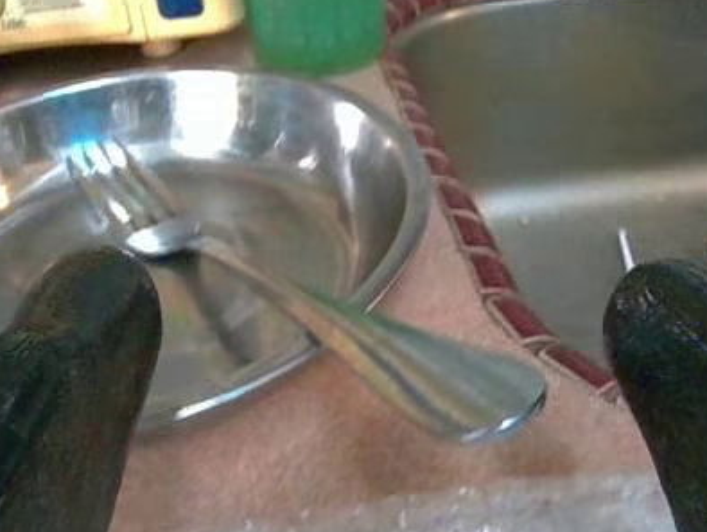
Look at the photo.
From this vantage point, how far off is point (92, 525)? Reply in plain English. I'd say 77 mm.
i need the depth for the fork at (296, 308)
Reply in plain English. Close to 178 mm.
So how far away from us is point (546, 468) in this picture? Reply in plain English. Roughly 151 mm.
